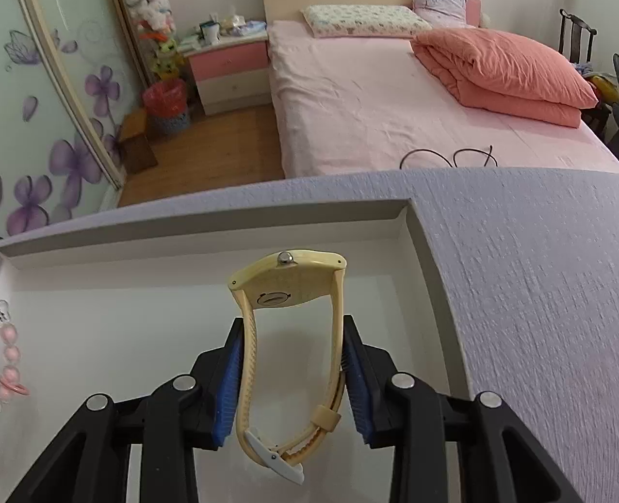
Distance of the cream yellow wristwatch at x=289, y=284 from the lens? Report lengths in m. -> 0.125
Is the surface at x=391, y=182 nearer to the point the photo was taken from than the surface at x=346, y=251? -> no
Would the surface at x=74, y=265 be more than 0.4 m from the camera in this shot? -> no
The cream yellow wristwatch at x=289, y=284 from the surface at x=341, y=24, distance? Report lengths in m. -> 1.551
How far back from the lens is the surface at x=243, y=345? Report lengths in m. -> 0.100
how much deeper in the frame is the surface at x=341, y=24 than the surface at x=137, y=335
Report lengths in m. -> 1.019
how far the surface at x=346, y=251 from the surface at x=243, y=345
Report lengths in m. -> 0.088
